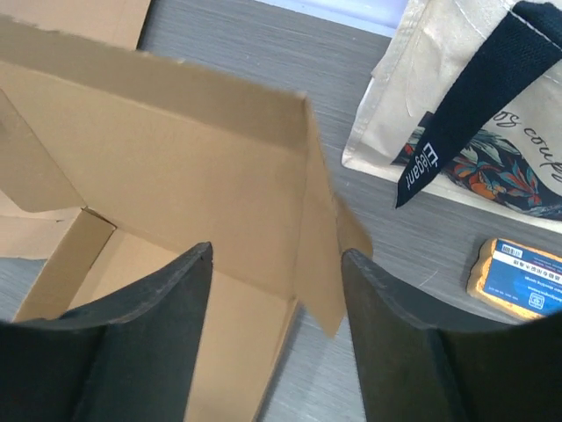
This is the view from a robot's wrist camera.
- Estimate the camera's range to the spot at (x=127, y=247).
- about 16.7 inches
- Estimate the camera's range to the spot at (x=6, y=212).
- about 17.9 inches
- Estimate the camera's range to the spot at (x=384, y=294).
- about 3.6 inches
